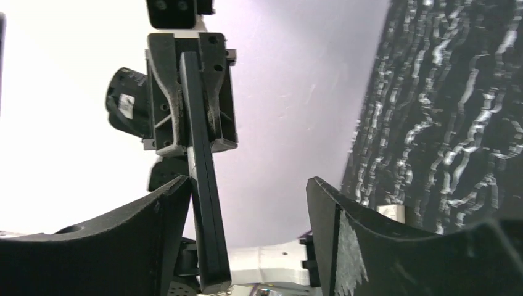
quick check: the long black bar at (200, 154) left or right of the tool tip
left
